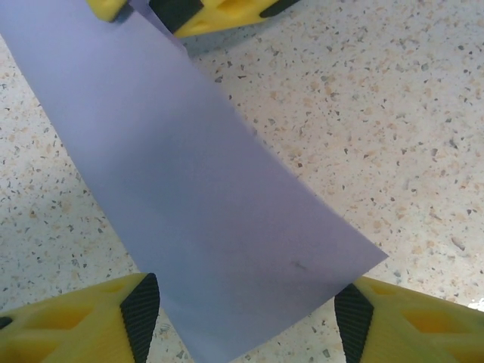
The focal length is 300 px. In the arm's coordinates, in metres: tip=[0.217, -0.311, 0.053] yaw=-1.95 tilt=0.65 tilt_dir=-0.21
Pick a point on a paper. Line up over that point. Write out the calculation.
Paper: pixel (246, 252)
Spot straight below the gripper: (258, 272)
Error right in the image ≈ -0.006 m
Error up in the image ≈ 0.009 m
Image right, in the arm's axes = (cos(yaw), sin(yaw)) = (cos(-1.95), sin(-1.95)) = (-0.370, -0.929)
Image up, in the arm's axes = (-sin(yaw), cos(yaw)) = (0.929, -0.370)
Move = error right × image right + error up × image up = -0.006 × (-0.370, -0.929) + 0.009 × (0.929, -0.370) = (0.011, 0.002) m
Target = tip + move = (0.217, -0.311) + (0.011, 0.002) = (0.228, -0.309) m
Distance to move = √(0.011² + 0.002²) = 0.011 m
Lined up before moving (within 0.02 m)? 0.011 < 0.02, so yes
